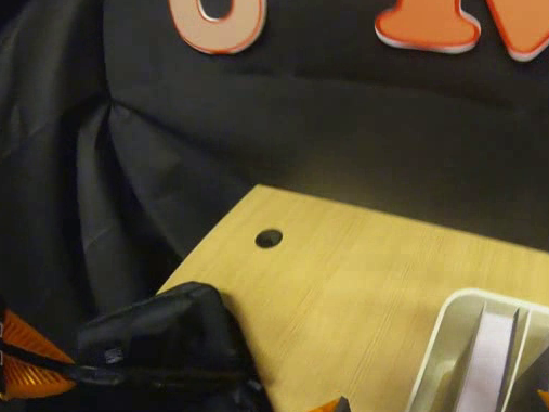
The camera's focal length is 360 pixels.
### Looking at this photo, would you say the spot at pixel <444, 231> is nearer to the camera than the spot at pixel <182, 183>?
a. Yes
b. No
a.

### Would you say the spot at pixel <447, 324> is behind the spot at pixel <282, 17>, depth-wise, from the camera's view?
a. No
b. Yes
a.

### Hey, which is nearer the camera, the spot at pixel <183, 152> or the spot at pixel <274, 365>?
a. the spot at pixel <274, 365>
b. the spot at pixel <183, 152>
a.

